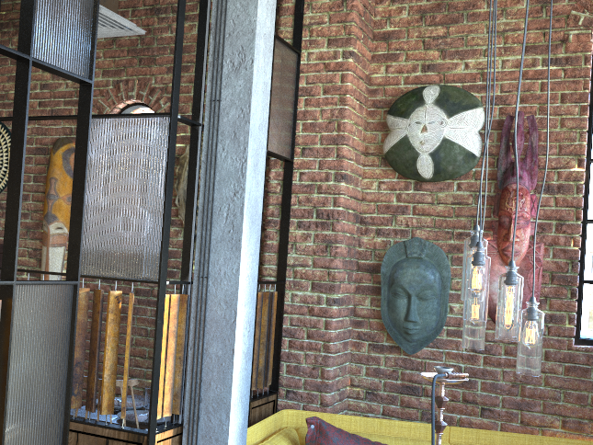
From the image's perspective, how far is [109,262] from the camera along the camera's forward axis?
322cm

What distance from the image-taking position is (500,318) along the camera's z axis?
112 inches

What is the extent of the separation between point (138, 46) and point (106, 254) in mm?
2447

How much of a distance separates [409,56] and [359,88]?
363 millimetres

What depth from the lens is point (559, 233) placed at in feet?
14.3

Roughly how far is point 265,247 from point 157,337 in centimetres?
147

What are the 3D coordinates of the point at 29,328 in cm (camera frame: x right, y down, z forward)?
(-81, 32, 238)

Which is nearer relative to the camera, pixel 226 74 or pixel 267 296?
pixel 226 74

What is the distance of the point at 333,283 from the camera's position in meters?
4.37

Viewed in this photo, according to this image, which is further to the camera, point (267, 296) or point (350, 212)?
point (350, 212)

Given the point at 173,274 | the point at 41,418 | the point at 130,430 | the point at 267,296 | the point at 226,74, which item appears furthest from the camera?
the point at 173,274

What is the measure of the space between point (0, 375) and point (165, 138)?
1.24 m

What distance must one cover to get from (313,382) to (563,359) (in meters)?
1.24

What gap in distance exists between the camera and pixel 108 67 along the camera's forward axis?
17.5 feet

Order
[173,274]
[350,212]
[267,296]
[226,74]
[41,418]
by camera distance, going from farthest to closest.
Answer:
[173,274] → [350,212] → [267,296] → [226,74] → [41,418]

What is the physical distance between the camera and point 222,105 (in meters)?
3.37

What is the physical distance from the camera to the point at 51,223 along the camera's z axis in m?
5.29

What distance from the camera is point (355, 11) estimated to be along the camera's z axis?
446cm

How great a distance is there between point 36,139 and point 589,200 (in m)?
3.50

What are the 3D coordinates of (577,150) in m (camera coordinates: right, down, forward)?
(1.40, -0.36, 4.37)

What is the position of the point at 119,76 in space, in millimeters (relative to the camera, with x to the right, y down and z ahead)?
(-1174, -974, 5312)

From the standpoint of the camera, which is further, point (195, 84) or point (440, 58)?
point (440, 58)

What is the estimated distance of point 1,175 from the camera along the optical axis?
18.2 feet
